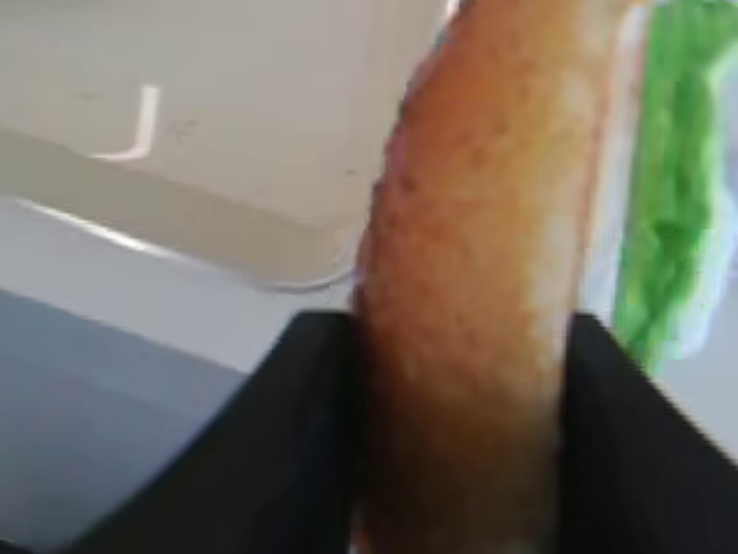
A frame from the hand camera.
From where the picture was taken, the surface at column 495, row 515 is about 10.6 cm away.
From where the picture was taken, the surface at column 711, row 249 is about 18.7 cm away.
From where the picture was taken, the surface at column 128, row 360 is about 58.6 cm away.
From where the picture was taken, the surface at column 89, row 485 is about 61.4 cm away.
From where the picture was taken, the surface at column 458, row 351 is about 10.3 cm away.
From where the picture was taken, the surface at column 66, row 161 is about 30.8 cm away.
